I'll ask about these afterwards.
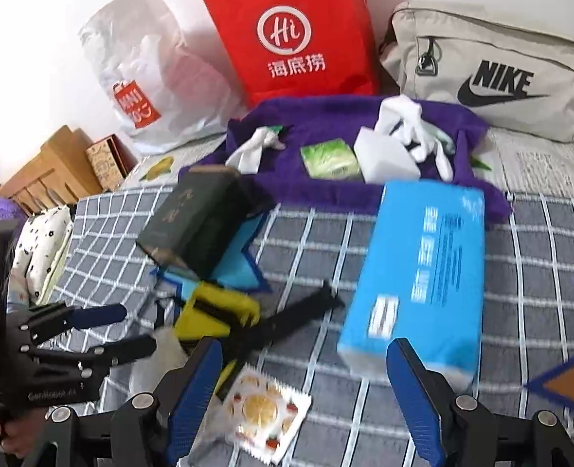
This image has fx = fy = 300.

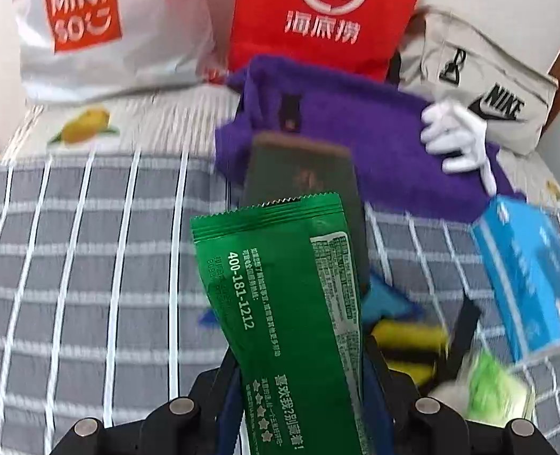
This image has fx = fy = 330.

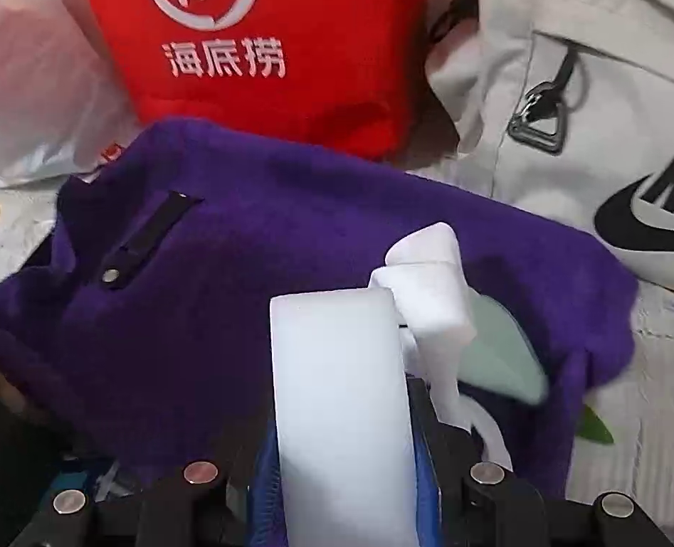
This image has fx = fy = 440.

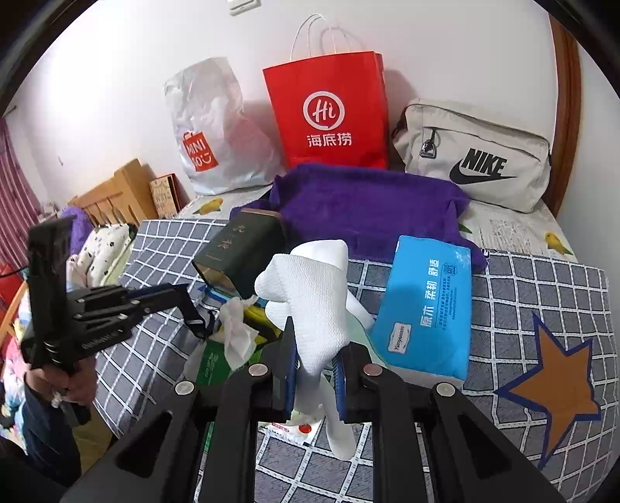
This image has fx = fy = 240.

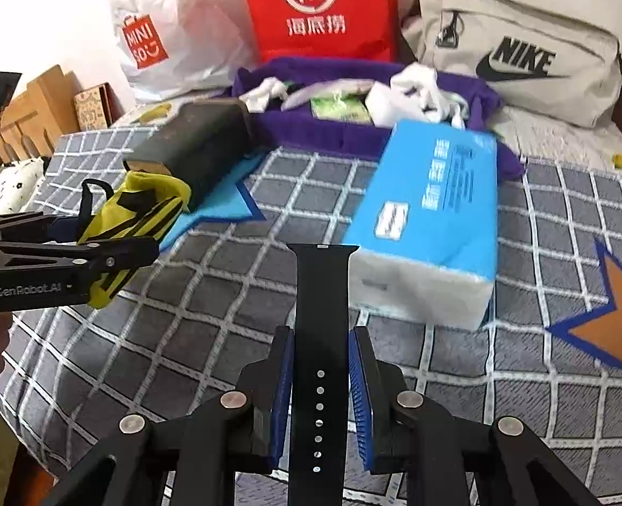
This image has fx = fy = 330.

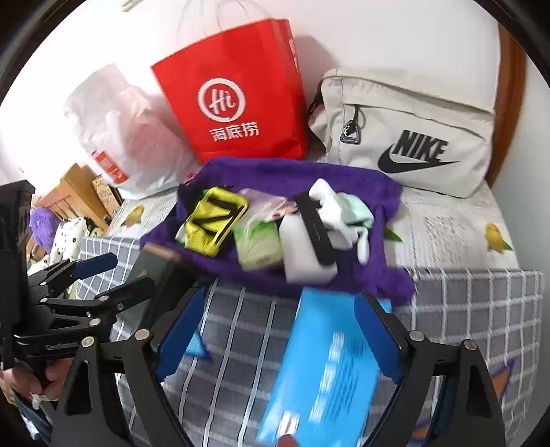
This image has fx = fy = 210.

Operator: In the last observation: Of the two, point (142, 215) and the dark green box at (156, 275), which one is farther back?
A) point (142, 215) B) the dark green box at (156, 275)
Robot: A) point (142, 215)
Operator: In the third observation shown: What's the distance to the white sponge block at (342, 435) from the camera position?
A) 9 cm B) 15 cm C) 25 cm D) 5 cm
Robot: A) 9 cm
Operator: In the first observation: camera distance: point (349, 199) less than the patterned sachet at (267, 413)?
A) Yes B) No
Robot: B) No
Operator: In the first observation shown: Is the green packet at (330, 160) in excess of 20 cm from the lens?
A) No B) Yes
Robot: B) Yes
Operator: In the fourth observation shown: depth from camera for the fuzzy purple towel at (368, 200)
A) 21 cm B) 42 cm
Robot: B) 42 cm
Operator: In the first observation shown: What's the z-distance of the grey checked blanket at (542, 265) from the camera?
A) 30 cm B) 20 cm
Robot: B) 20 cm
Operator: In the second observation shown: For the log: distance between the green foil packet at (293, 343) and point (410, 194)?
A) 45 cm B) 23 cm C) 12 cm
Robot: B) 23 cm
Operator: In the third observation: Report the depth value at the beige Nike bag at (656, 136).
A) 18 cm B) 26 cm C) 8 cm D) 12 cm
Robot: A) 18 cm
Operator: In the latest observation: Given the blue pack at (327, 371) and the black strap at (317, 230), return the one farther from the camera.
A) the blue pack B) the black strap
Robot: B) the black strap
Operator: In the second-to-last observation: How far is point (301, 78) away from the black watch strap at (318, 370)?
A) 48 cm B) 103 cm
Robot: A) 48 cm
